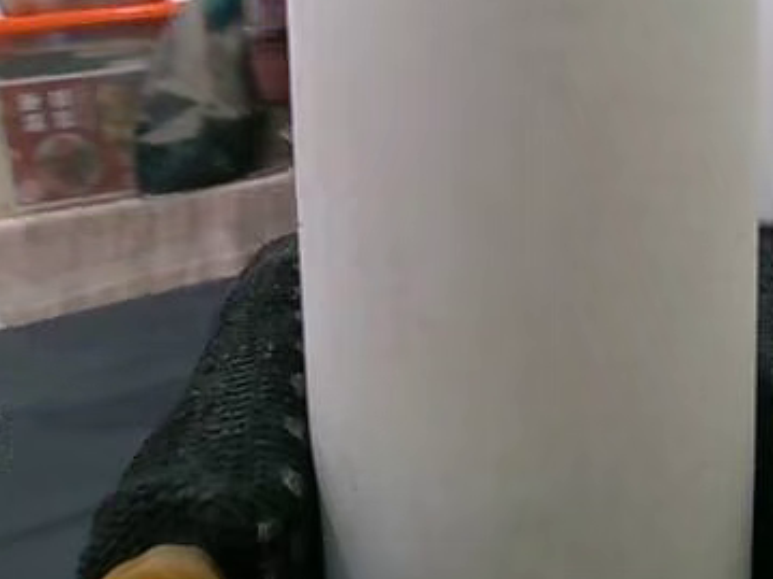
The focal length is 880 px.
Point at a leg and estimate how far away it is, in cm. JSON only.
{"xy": [526, 145], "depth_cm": 5.4}
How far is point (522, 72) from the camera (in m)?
0.054
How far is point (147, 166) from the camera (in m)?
1.178
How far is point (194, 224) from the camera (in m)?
1.194
